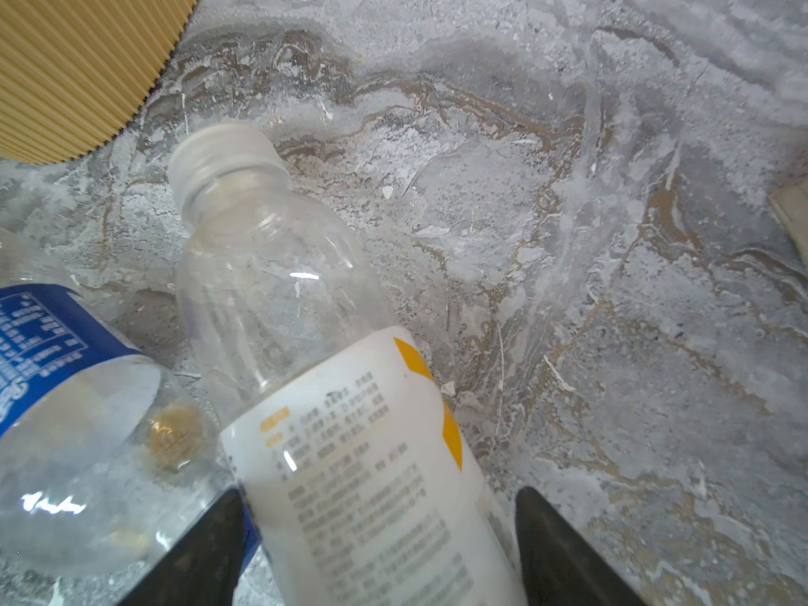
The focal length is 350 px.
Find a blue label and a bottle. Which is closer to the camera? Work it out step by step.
Blue label: pixel (3, 347), depth ≈ 10.1 cm
Bottle: pixel (387, 539), depth ≈ 7.9 cm
Comparison: 7.9 < 10.1
Answer: bottle
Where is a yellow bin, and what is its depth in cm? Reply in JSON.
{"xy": [27, 79], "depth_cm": 13.8}
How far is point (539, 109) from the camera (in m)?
0.162
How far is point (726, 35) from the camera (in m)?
0.160
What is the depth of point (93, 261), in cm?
16.6
